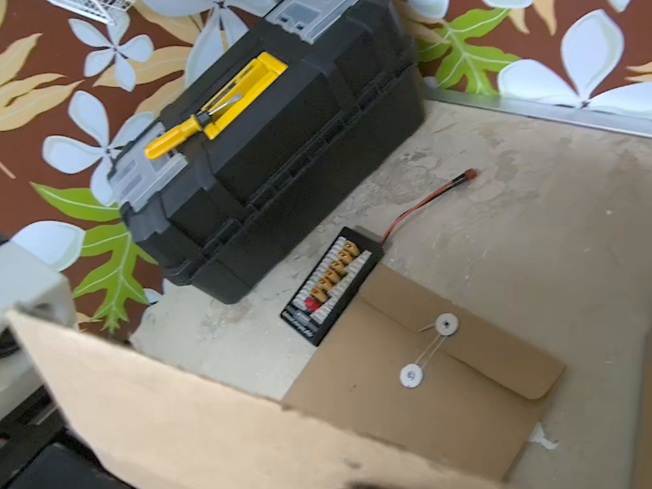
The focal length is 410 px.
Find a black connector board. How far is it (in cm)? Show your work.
Position in the image: (312, 312)
Edge pixels: (298, 330), (366, 237)
Apparent span = sqrt((366 - 298)**2 + (330 - 237)**2) = 115 px
True span ~ 13.9 cm
Distance from the camera = focal length * true span / apparent span = 410 * 13.9 / 115 = 49.6 cm
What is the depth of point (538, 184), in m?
0.481
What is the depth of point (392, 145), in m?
0.593
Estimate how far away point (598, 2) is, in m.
0.420
